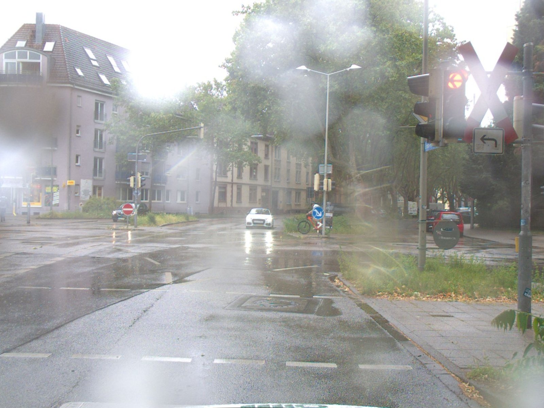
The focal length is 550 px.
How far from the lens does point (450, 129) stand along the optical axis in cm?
687

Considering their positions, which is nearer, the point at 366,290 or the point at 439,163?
the point at 439,163

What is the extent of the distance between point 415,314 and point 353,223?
27518 mm

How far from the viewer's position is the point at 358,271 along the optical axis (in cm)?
1085

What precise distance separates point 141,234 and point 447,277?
21750 mm

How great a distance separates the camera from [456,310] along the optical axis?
26.7 ft

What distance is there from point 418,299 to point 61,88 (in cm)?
5009

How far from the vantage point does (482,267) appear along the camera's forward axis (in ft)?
37.8

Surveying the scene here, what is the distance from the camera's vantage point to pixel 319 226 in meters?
27.8

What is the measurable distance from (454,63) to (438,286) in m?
4.00

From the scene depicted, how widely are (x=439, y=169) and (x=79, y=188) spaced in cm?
5079

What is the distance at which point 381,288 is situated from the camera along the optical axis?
9.48m

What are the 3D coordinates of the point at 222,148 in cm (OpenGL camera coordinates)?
(-609, 650, -6753)

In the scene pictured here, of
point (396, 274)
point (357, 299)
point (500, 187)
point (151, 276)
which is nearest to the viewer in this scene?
point (357, 299)

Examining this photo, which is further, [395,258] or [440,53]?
[395,258]

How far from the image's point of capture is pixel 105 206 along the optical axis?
48.1m

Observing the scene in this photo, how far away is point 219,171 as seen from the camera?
67924 millimetres

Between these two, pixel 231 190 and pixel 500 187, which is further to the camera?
pixel 231 190

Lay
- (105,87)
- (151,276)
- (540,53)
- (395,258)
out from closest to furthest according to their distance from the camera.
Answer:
(540,53) → (395,258) → (151,276) → (105,87)

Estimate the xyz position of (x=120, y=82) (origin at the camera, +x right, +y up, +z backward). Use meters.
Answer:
(-15.32, 11.65, -54.92)

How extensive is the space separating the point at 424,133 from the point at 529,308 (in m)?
3.25

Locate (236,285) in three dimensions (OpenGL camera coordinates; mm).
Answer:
(-633, -1398, -9846)

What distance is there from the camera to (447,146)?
725 cm
